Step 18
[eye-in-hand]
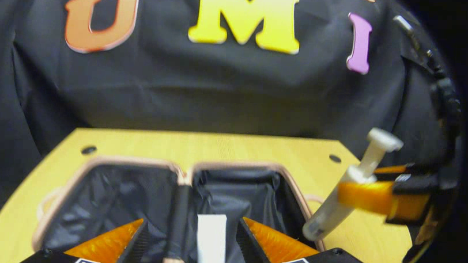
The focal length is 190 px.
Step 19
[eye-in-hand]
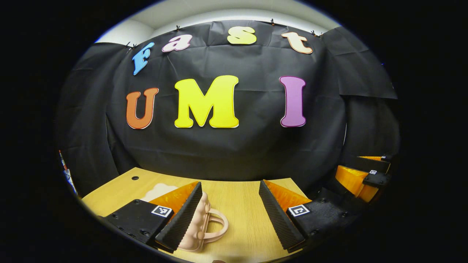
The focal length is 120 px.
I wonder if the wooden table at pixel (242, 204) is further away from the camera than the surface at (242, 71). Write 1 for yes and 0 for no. 0
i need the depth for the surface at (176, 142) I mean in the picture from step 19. Approx. 53.7 centimetres.
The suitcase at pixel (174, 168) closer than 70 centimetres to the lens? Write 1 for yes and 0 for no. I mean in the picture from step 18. 1
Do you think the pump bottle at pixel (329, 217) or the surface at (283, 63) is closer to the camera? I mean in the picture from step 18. The pump bottle at pixel (329, 217).
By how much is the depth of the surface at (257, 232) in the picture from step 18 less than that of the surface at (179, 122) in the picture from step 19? 40.4 centimetres.
